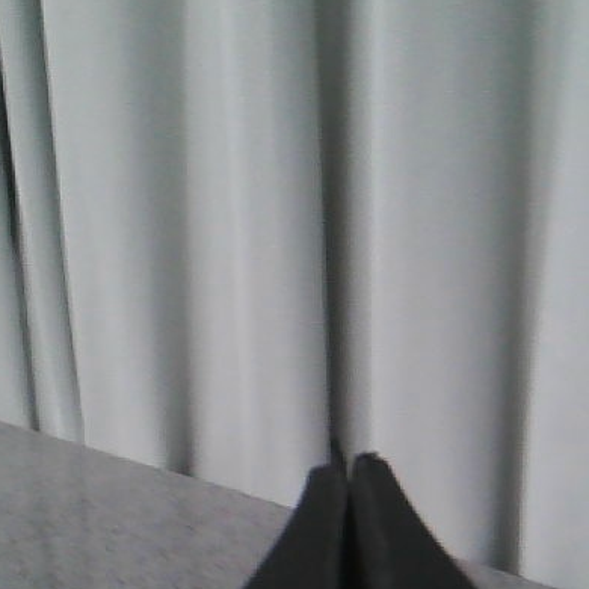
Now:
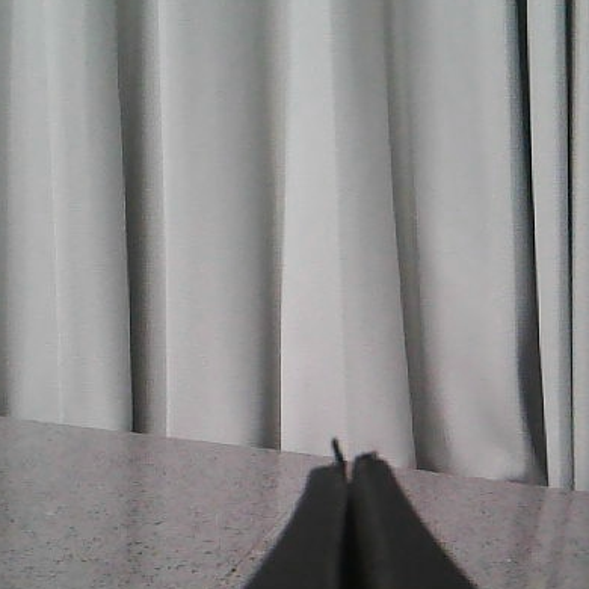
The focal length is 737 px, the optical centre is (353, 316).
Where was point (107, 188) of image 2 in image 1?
[301, 215]
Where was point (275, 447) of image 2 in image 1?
[525, 569]
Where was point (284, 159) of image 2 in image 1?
[551, 175]
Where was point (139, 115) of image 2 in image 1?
[340, 110]
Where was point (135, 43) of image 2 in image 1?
[333, 6]
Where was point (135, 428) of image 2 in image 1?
hidden
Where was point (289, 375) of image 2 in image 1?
[550, 487]
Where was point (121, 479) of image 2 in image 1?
out of view
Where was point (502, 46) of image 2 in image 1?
out of view
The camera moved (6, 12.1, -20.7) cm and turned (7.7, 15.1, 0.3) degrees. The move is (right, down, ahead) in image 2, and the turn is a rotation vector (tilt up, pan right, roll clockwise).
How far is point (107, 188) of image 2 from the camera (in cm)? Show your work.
In image 1: (301, 215)
Lens distortion: small
Without the rotation = (301, 215) rotated by (-7.7, -15.1, -0.3) degrees = (98, 313)
Shift in y = 313 - 188 = 125 px
Pixels from centre = 313 - 316 = -3 px
Depth = (focal length * move down - pixels from centre * move ahead) / shift = (737 * 12.1 - (-3) * (-20.7)) / 125 = (8917.7 - 62.1) / 125 = 8855.6 / 125 = 70.8 cm
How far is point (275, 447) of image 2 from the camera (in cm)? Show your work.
In image 1: (525, 569)
Lens distortion: small
Without the rotation = (525, 569) rotated by (-7.7, -15.1, -0.3) degrees = (333, 677)
Shift in y = 677 - 447 = 230 px
Pixels from centre = 677 - 316 = 361 px
Depth = (focal length * move down - pixels from centre * move ahead) / shift = (737 * 12.1 - 361 * (-20.7)) / 230 = (8917.7 - (-7472.7)) / 230 = 16390.4 / 230 = 71.3 cm
